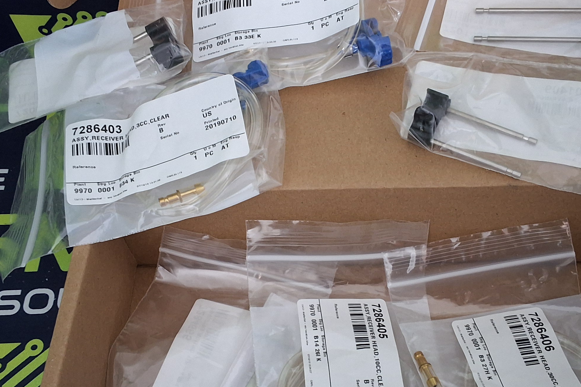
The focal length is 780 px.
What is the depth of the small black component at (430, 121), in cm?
39.1
